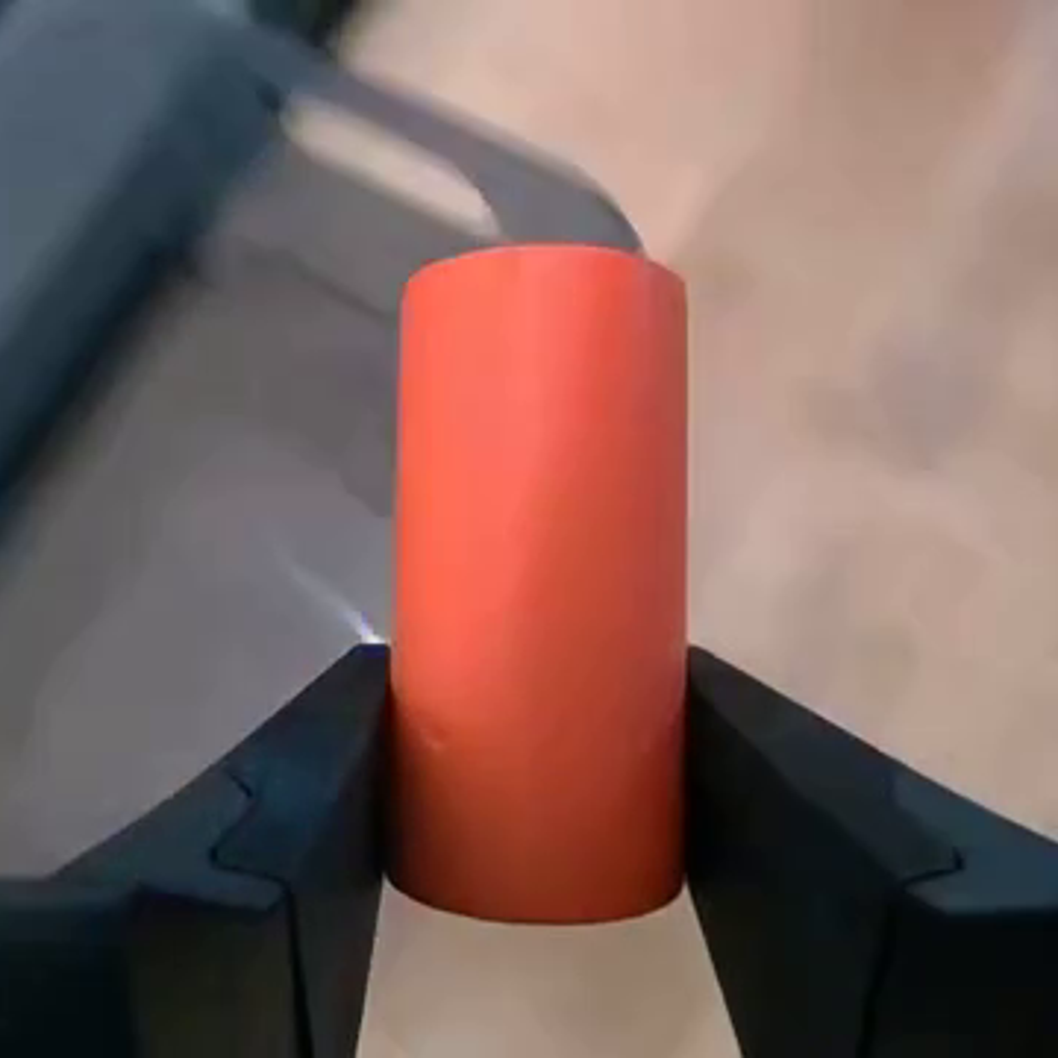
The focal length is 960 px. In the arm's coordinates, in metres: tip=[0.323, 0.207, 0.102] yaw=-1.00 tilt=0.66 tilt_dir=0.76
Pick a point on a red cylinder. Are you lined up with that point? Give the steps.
Red cylinder: at (536, 559)
Where the gripper would land if lowered straight down: (527, 704)
Gap right in the image ≈ 0.003 m
Gap up in the image ≈ 0.010 m
Image right, in the arm's axes = (cos(yaw), sin(yaw)) = (cos(-1.00), sin(-1.00)) = (0.540, -0.841)
Image up, in the arm's axes = (-sin(yaw), cos(yaw)) = (0.841, 0.540)
Move = gap right · image right + gap up · image up = 0.003 · (0.540, -0.841) + 0.010 · (0.841, 0.540) = (0.010, 0.003) m
Goal = tip + move = (0.323, 0.207) + (0.010, 0.003) = (0.333, 0.210) m
Distance to move = √(0.010² + 0.003²) = 0.010 m
Lined up (within 0.02 m)? 0.010 < 0.02, so yes
